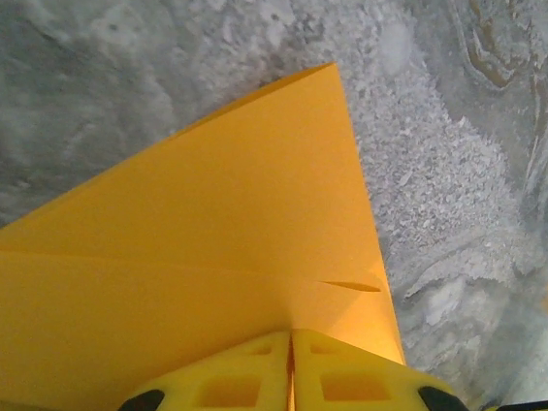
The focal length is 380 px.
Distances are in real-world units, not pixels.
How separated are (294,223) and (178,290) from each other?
0.028 m

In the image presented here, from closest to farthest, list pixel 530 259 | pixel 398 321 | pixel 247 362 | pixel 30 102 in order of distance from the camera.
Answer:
pixel 30 102 < pixel 247 362 < pixel 398 321 < pixel 530 259

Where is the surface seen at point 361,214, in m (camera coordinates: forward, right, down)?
(0.095, 0.022, 0.002)

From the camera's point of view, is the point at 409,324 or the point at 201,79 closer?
the point at 201,79

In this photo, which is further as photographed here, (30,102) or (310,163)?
(310,163)

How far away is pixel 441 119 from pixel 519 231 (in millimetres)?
87

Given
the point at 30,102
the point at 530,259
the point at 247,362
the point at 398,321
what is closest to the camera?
the point at 30,102

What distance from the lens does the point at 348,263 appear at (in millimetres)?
97

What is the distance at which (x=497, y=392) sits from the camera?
0.197m

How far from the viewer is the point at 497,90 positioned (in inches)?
4.85

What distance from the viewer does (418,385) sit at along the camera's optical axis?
62 millimetres

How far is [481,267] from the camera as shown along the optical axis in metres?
0.148

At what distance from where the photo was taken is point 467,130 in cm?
11.9

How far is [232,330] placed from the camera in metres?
0.081

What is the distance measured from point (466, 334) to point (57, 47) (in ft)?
0.552

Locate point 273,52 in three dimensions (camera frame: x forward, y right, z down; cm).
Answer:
(7.2, 0.0, -2.9)

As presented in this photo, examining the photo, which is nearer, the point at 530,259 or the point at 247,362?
the point at 247,362

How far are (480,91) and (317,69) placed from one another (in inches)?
2.74

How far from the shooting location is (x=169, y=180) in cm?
6.5

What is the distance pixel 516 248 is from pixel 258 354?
0.141 metres

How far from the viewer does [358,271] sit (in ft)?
0.329

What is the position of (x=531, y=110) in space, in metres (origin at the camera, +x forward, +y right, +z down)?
(0.142, 0.099, -0.036)
